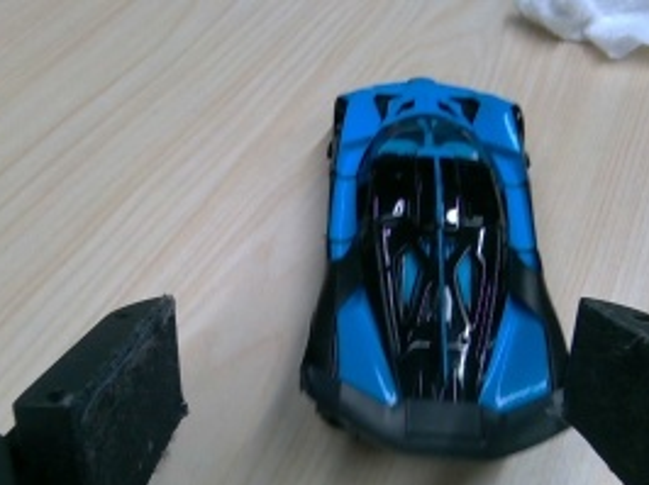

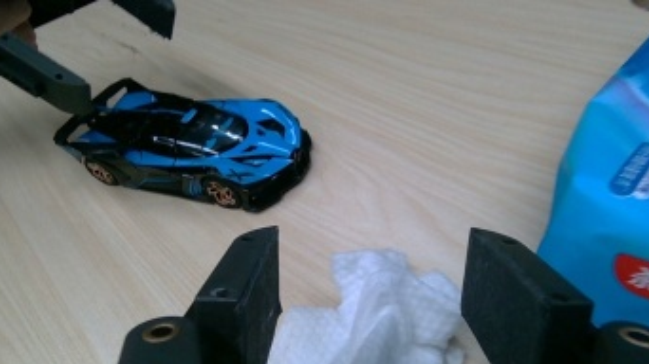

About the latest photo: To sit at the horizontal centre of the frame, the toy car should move right.
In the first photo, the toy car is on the right.
